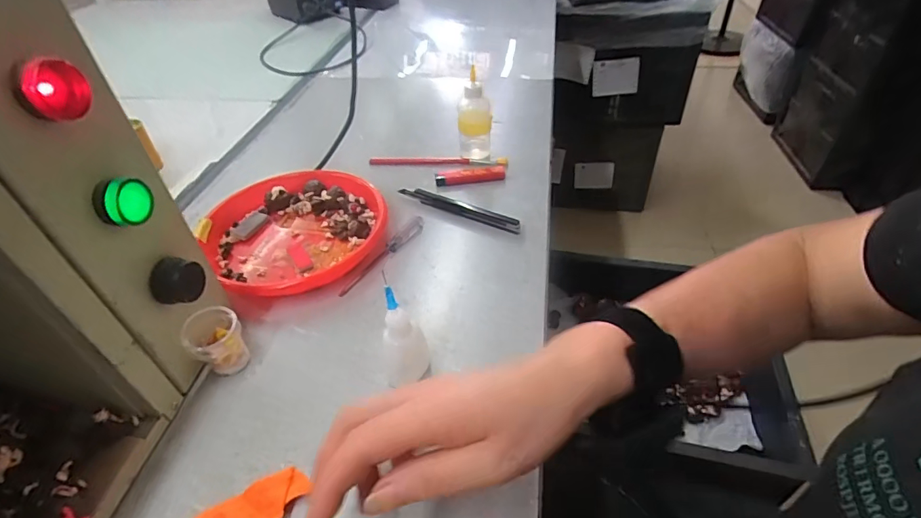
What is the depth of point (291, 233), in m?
0.46
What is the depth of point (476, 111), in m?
0.53
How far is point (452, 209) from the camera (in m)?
0.48
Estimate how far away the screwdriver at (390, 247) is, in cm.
44.8
